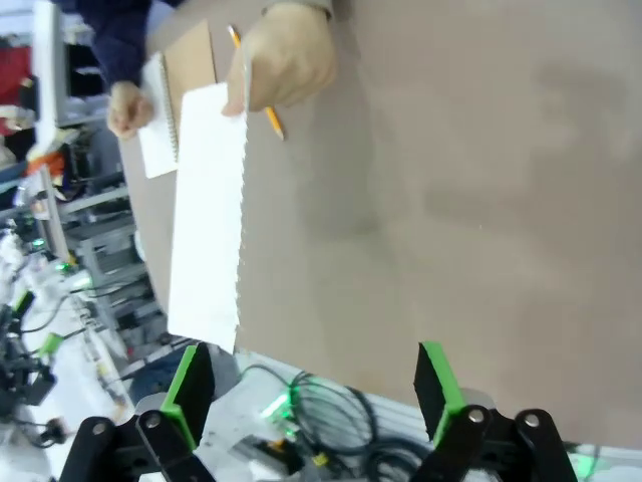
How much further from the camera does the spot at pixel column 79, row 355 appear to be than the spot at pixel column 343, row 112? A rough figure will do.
1706 mm.
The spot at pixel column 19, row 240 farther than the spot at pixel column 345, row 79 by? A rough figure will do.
1266 mm.
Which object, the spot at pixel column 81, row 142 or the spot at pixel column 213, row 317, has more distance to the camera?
The spot at pixel column 81, row 142.
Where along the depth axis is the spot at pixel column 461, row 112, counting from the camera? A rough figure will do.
276 mm.
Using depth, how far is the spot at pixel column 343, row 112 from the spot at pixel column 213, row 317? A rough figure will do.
233 mm.
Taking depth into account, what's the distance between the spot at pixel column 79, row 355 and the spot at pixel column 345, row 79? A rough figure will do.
2578 mm.
